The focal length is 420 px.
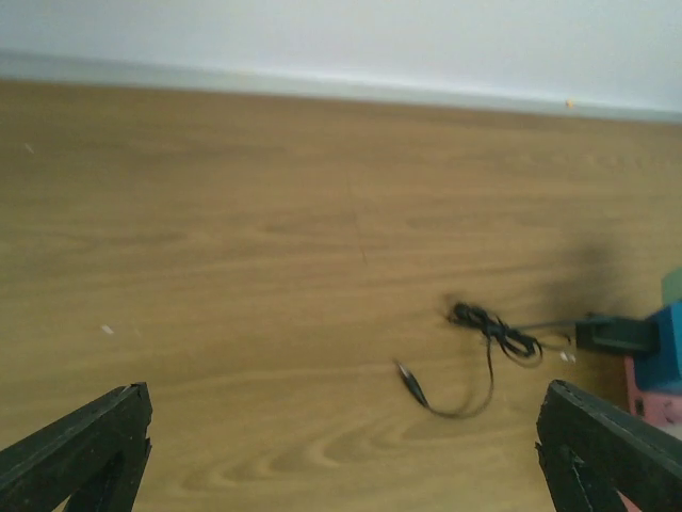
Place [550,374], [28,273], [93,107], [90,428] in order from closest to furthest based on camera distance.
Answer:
[90,428] < [28,273] < [93,107] < [550,374]

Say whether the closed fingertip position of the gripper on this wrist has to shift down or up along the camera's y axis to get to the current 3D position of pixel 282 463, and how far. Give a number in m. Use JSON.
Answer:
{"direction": "down", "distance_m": 0.096}

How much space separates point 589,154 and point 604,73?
8.6cm

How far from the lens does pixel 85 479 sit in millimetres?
74

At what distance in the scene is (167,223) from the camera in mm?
298

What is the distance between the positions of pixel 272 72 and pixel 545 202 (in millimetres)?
293

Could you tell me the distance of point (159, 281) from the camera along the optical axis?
28.3 cm

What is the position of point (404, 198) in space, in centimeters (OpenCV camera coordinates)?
(5.7, -5.4, 36.8)

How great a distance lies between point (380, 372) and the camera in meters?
0.307

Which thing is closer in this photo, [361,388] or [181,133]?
[361,388]

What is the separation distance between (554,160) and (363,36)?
0.246m

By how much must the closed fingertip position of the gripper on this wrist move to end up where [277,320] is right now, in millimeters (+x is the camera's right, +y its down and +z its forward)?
(-45, 8, 203)

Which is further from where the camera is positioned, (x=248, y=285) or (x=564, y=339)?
(x=564, y=339)

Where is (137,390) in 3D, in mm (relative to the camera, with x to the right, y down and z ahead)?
(-44, 28, 91)

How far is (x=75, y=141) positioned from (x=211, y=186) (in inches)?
3.91

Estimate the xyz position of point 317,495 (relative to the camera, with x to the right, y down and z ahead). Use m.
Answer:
(-0.014, 0.151, 0.266)

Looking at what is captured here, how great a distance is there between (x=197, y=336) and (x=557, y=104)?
466 mm

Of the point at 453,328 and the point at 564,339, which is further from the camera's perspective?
the point at 564,339

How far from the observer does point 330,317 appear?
31.1cm

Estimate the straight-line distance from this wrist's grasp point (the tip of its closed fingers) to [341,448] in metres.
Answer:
0.208

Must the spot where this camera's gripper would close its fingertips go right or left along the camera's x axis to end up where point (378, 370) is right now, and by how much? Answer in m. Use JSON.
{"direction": "right", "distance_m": 0.028}

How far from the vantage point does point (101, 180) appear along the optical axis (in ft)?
0.964

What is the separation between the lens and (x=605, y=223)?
0.437 m

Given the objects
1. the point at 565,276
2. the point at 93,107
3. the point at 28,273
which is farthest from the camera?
the point at 565,276

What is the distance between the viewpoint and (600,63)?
1.424ft

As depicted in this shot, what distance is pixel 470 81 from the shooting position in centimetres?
42.8

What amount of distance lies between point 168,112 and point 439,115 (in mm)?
252
